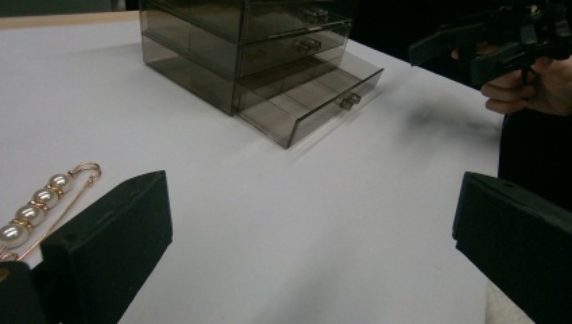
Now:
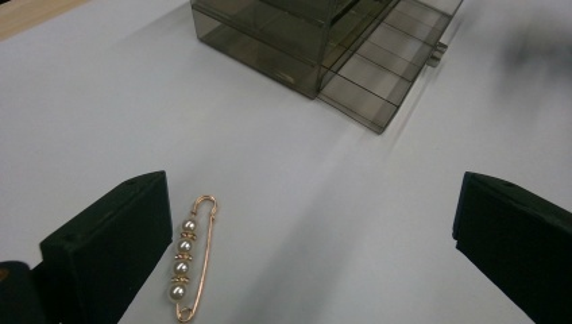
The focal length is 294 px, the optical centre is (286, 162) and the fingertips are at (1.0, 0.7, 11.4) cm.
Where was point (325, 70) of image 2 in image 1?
[245, 89]
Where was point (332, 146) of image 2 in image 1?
[238, 150]
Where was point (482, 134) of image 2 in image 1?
[382, 163]
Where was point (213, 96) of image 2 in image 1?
[140, 101]
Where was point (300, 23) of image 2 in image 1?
[221, 43]
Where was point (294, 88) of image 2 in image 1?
[217, 105]
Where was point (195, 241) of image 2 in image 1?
[59, 196]
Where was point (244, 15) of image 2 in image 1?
[181, 41]
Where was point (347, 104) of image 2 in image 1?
[263, 123]
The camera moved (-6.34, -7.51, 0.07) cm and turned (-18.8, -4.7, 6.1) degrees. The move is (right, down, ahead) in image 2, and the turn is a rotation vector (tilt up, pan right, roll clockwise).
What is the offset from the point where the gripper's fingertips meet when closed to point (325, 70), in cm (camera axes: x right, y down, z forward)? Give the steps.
Same point in image 1: (245, 89)
Lens distortion: small
Without the rotation = (245, 89) rotated by (18.8, 4.7, -6.1) degrees = (251, -21)
Parallax in y = -21 − 70 = -91 px
Pixels from centre = -21 − 162 = -183 px
Depth = (focal length × move down − pixels from centre × move ahead) / parallax = (294 × (-7.51) − (-183) × 0.07) / (-91) = (-2207.94 − (-12.81)) / (-91) = -2195.13 / (-91) = 24.1 cm
Right of the camera = (x − centre x) × depth / focal length = (325 − 286) × 24.1 / 294 = 3.2 cm
Down from the camera = (y − centre y) × depth / focal length = (70 − 162) × 24.1 / 294 = -7.5 cm
From the fingertips = (right, down, depth) − fingertips = (3.2, -7.5, 24.1) − (1.0, 0.7, 11.4) = (2.2, -8.2, 12.7) cm
Between the fingers? no
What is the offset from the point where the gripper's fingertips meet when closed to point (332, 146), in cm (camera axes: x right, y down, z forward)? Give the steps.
Same point in image 1: (238, 150)
Lens distortion: small
Without the rotation = (238, 150) rotated by (18.8, 4.7, -6.1) degrees = (254, 54)
Parallax in y = 54 − 146 = -92 px
Pixels from centre = 54 − 162 = -108 px
Depth = (focal length × move down − pixels from centre × move ahead) / parallax = (294 × (-7.51) − (-108) × 0.07) / (-92) = (-2207.94 − (-7.56)) / (-92) = -2200.38 / (-92) = 23.9 cm
Right of the camera = (x − centre x) × depth / focal length = (332 − 286) × 23.9 / 294 = 3.7 cm
Down from the camera = (y − centre y) × depth / focal length = (146 − 162) × 23.9 / 294 = -1.3 cm
From the fingertips = (right, down, depth) − fingertips = (3.7, -1.3, 23.9) − (1.0, 0.7, 11.4) = (2.7, -2.0, 12.5) cm
Between the fingers? no
